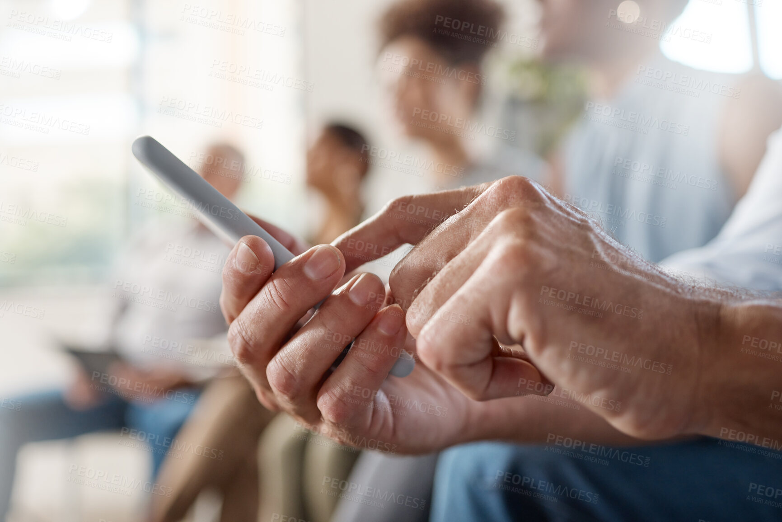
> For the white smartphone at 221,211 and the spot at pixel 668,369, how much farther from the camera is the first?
1.5 inches
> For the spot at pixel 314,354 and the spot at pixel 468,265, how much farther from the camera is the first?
2.0 inches
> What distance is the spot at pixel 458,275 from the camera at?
8.4 inches
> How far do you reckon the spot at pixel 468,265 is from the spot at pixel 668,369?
2.9 inches
